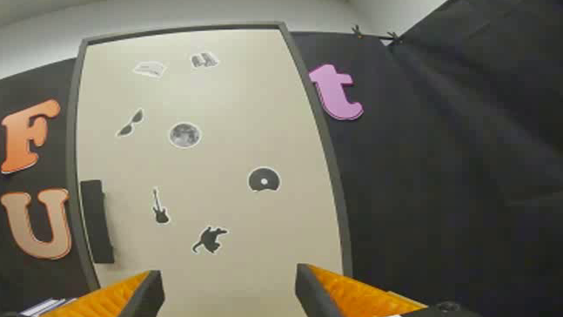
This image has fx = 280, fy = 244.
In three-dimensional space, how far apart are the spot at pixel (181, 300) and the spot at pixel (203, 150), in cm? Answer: 24 cm
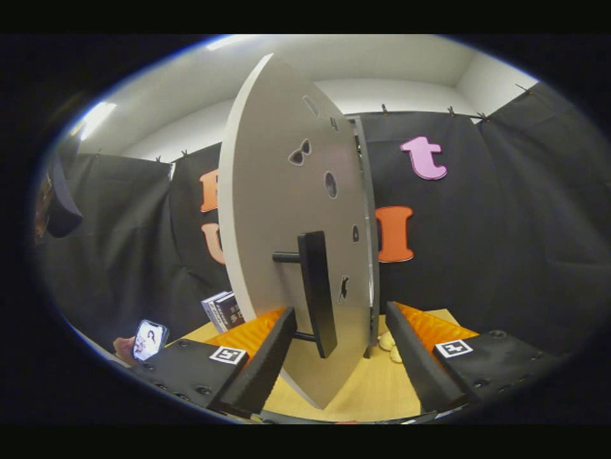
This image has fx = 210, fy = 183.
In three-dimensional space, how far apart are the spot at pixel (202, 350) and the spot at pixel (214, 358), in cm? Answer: 1 cm
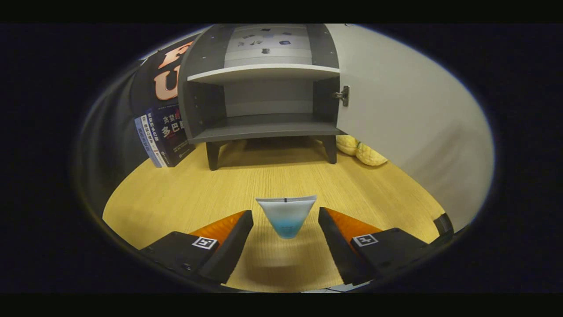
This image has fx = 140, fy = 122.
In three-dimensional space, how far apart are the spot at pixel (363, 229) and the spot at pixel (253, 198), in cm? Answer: 18 cm
